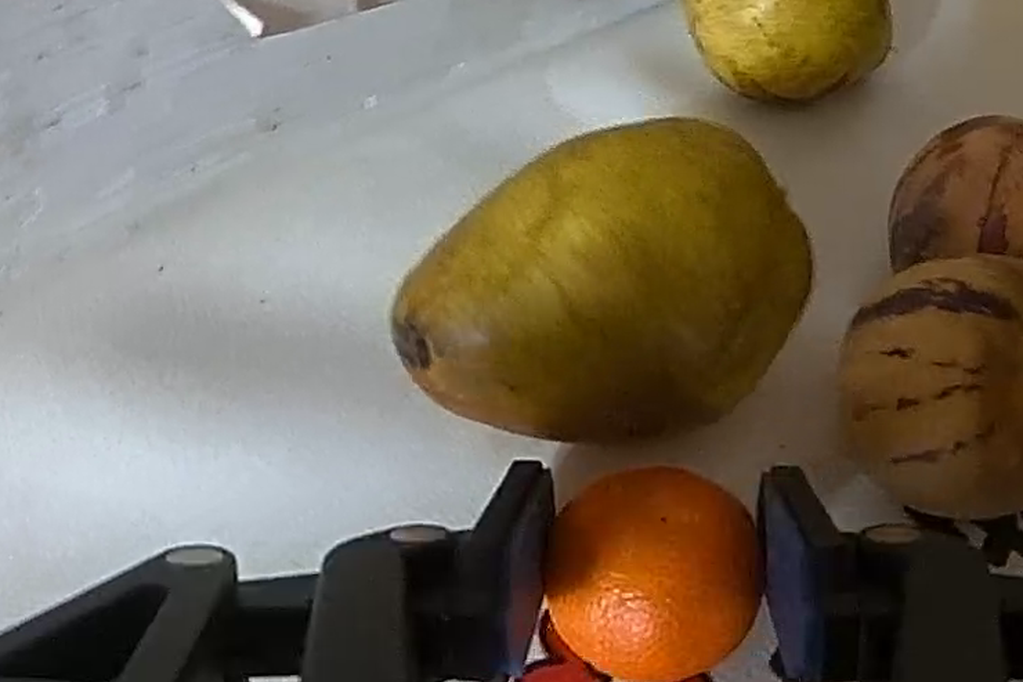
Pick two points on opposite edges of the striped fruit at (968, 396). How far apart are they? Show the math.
Actual size ≈ 4.6 cm
Edges: (968, 256), (968, 518)
Size in the image = 518 - 256 = 262 px
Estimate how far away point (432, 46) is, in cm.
24.6
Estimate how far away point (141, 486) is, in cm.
15.7
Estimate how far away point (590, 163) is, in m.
0.167
